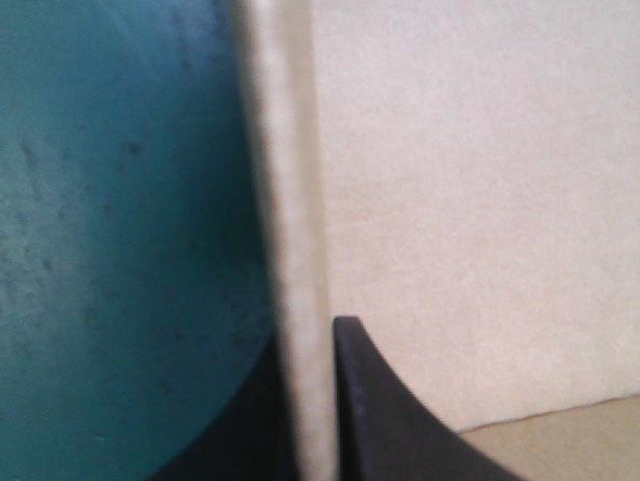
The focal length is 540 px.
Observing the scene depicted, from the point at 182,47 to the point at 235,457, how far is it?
104 mm

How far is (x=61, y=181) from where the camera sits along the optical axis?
14.6 cm

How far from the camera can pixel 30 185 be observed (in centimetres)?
14.5

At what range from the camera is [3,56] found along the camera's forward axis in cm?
13.3

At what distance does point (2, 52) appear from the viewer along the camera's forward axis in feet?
0.43

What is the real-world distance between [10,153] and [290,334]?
93 millimetres

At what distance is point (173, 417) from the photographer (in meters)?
0.17

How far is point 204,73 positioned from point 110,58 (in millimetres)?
25

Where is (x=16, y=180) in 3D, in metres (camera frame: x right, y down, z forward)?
(-0.081, -0.016, 0.145)

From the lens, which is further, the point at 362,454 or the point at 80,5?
the point at 80,5

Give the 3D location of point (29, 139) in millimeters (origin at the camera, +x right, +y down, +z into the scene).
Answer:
(-76, -27, 141)

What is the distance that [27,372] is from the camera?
161 millimetres

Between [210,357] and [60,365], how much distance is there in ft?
0.14

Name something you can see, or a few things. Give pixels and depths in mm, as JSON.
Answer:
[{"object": "teal-green cover", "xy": [103, 255], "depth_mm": 153}]

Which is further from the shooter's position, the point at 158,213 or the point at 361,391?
the point at 158,213

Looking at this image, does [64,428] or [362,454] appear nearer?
[362,454]

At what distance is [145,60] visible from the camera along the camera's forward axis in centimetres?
13.8

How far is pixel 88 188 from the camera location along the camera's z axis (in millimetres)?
147
